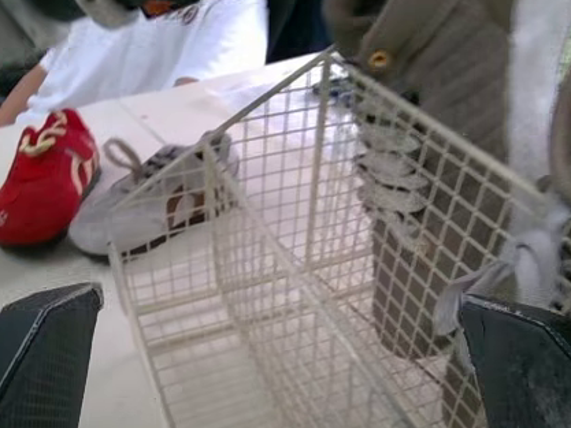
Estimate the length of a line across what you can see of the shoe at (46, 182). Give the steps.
True size ≈ 6.2 cm
Edges: (12, 167), (82, 198)
Size in pixels = √((82 − 12)² + (198 − 167)²) = 77 px
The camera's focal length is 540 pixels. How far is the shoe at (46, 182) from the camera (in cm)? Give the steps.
Distance = focal length × true size / size in pixels = 540 × 6.2 / 77 = 43.5 cm
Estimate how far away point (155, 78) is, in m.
0.874
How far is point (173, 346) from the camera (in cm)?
36.4
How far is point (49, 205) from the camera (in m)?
0.447
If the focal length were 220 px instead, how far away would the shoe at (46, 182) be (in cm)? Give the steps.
Distance = focal length × true size / size in pixels = 220 × 6.2 / 77 = 17.7 cm
